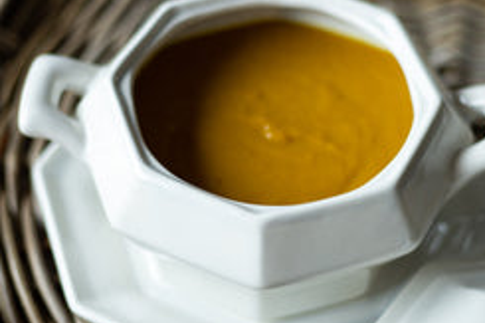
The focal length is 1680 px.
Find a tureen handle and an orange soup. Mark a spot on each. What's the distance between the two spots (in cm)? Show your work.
Tureen handle: at (50, 98), depth ≈ 84.7 cm
Orange soup: at (274, 111), depth ≈ 84.5 cm
Gap across the image ≈ 11.3 cm
Depth gap = 84.7 - 84.5 = 0.2 cm
Straight-line distance = sqrt(gap across the image^2 + depth gap^2) = sqrt(11.3^2 + 0.2^2) = 11.3 cm
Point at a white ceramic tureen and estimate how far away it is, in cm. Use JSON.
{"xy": [250, 224], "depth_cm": 77.8}
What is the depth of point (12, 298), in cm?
88.1
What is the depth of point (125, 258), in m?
0.86
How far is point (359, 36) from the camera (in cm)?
88.0
